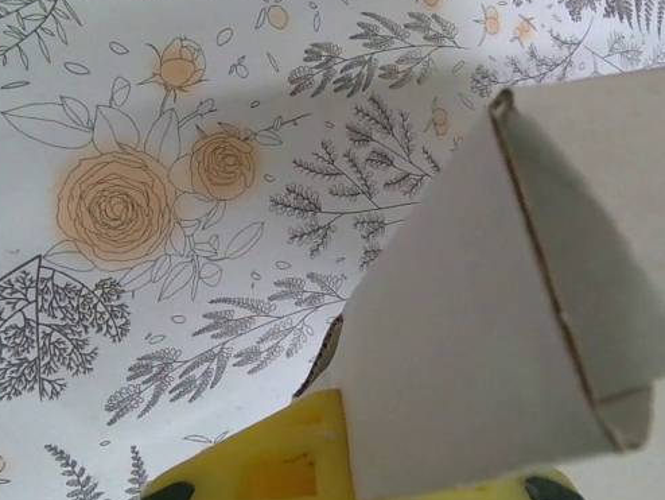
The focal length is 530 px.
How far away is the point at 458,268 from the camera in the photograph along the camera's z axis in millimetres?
59

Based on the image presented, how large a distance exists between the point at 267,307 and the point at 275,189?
0.049 metres

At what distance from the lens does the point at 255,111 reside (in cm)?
20.9

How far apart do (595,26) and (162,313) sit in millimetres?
328

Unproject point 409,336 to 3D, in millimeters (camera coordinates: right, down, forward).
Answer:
(10, 11, 68)

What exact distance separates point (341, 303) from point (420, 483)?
0.601 ft

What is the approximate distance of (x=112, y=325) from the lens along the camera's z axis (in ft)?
0.616

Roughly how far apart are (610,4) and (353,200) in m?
0.257

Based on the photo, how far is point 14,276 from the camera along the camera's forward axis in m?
0.169

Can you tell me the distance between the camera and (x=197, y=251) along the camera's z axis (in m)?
0.202

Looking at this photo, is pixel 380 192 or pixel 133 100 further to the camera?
pixel 380 192

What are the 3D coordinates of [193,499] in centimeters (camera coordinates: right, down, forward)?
(-1.6, 2.9, 6.2)

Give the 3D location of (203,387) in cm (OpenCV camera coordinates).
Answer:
(-5.0, 5.4, 21.0)

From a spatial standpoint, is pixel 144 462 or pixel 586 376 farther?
pixel 144 462

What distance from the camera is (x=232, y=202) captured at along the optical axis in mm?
208

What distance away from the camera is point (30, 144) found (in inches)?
6.61

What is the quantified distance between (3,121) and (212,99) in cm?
6.9

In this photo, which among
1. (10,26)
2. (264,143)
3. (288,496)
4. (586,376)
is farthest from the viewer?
(264,143)

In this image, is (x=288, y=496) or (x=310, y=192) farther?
(x=310, y=192)

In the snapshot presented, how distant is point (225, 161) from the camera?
0.671 feet

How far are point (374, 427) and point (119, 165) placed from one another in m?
0.147

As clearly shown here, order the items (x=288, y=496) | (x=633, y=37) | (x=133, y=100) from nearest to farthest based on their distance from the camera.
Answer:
(x=288, y=496), (x=133, y=100), (x=633, y=37)

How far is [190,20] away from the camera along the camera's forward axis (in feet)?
0.627
